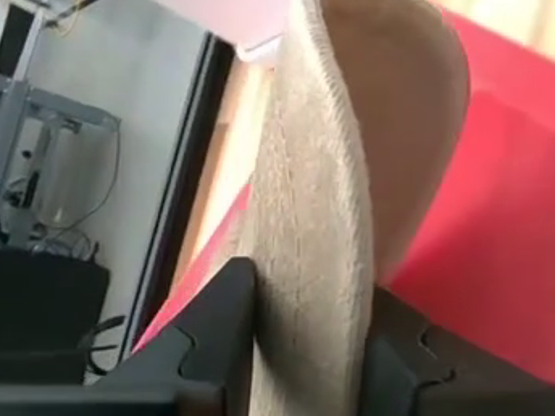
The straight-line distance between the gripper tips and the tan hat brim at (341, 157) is 0.041 m.
